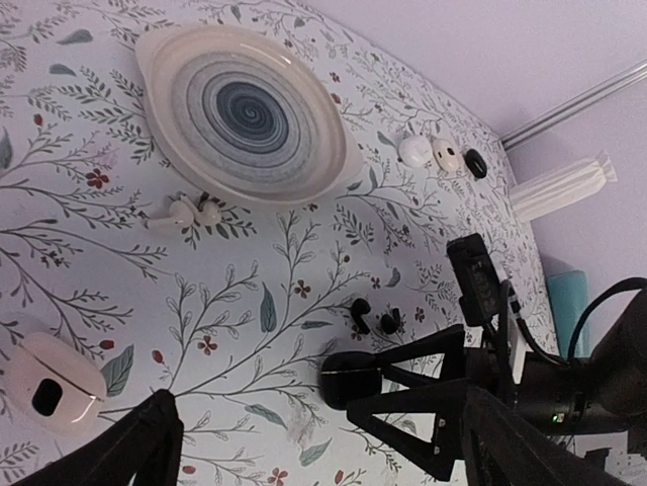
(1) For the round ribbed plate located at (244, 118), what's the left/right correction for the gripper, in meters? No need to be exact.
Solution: 0.06 meters to the left
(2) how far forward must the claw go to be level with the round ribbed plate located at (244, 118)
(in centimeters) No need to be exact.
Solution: 22 centimeters
